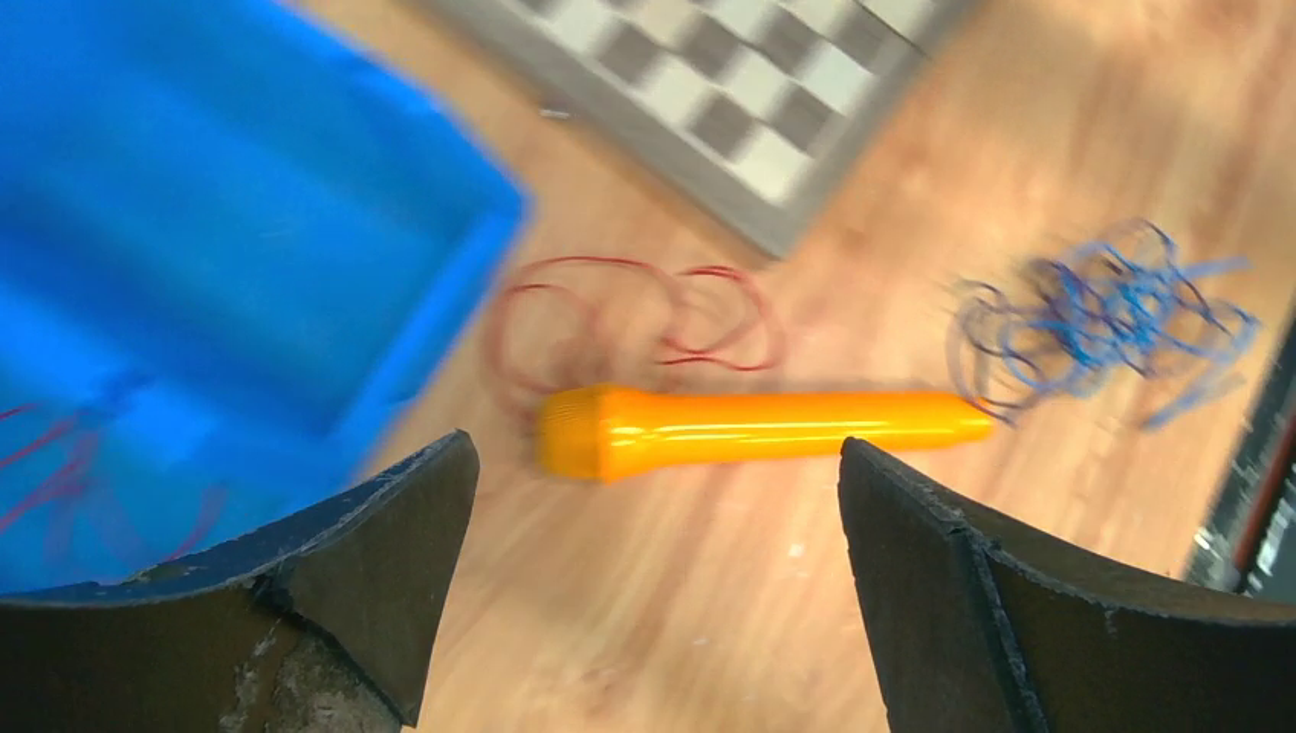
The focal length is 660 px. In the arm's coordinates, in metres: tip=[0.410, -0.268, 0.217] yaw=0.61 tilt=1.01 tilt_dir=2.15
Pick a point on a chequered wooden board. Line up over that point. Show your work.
Chequered wooden board: pixel (754, 77)
Going straight down, the gripper lands at: (638, 449)
Error right in the picture ≈ 0.058 m
Error up in the picture ≈ 0.197 m
Picture right, in the arm's axes = (cos(yaw), sin(yaw)) = (cos(0.61), sin(0.61)) = (0.820, 0.573)
Picture up, in the arm's axes = (-sin(yaw), cos(yaw)) = (-0.573, 0.820)
Move = error right · picture right + error up · picture up = 0.058 · (0.820, 0.573) + 0.197 · (-0.573, 0.820) = (-0.065, 0.195) m
Goal = tip + move = (0.410, -0.268) + (-0.065, 0.195) = (0.345, -0.073) m
Length of the move = √((-0.065)² + 0.195²) = 0.206 m
Lined up already (within 0.02 m)? 0.206 ≥ 0.02, so no
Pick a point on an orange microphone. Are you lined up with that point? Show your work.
Orange microphone: pixel (618, 431)
Going straight down, the gripper lands at: (638, 449)
Error right in the picture ≈ -0.010 m
Error up in the picture ≈ 0.009 m
Picture right, in the arm's axes = (cos(yaw), sin(yaw)) = (cos(0.61), sin(0.61)) = (0.820, 0.573)
Picture up, in the arm's axes = (-sin(yaw), cos(yaw)) = (-0.573, 0.820)
Move = error right · picture right + error up · picture up = -0.010 · (0.820, 0.573) + 0.009 · (-0.573, 0.820) = (-0.013, 0.002) m
Goal = tip + move = (0.410, -0.268) + (-0.013, 0.002) = (0.397, -0.266) m
Length of the move = √((-0.013)² + 0.002²) = 0.013 m
Lined up (within 0.02 m)? 0.013 < 0.02, so yes
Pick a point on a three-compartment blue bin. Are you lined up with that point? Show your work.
Three-compartment blue bin: pixel (263, 214)
Going straight down, the gripper lands at: (638, 449)
Error right in the picture ≈ -0.196 m
Error up in the picture ≈ 0.119 m
Picture right, in the arm's axes = (cos(yaw), sin(yaw)) = (cos(0.61), sin(0.61)) = (0.820, 0.573)
Picture up, in the arm's axes = (-sin(yaw), cos(yaw)) = (-0.573, 0.820)
Move = error right · picture right + error up · picture up = -0.196 · (0.820, 0.573) + 0.119 · (-0.573, 0.820) = (-0.229, -0.015) m
Goal = tip + move = (0.410, -0.268) + (-0.229, -0.015) = (0.181, -0.283) m
Length of the move = √((-0.229)² + (-0.015)²) = 0.229 m
Lined up (within 0.02 m)? 0.229 ≥ 0.02, so no
